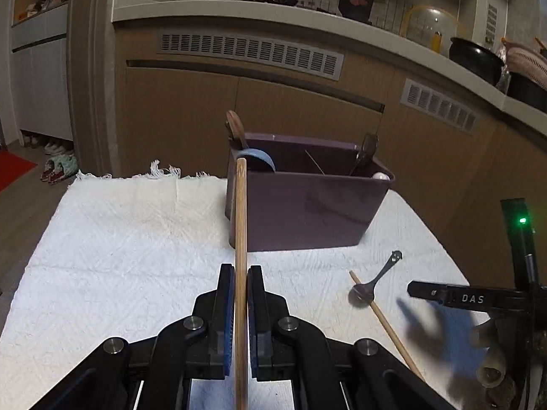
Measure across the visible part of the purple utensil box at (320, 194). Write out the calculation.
True size ≈ 13.6 cm
Edges: (319, 139), (321, 248)
Apparent size = sqrt((321 - 319)^2 + (248 - 139)^2) = 109 px
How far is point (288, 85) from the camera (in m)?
0.700
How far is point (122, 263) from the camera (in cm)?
25.0
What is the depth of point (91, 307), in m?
0.201
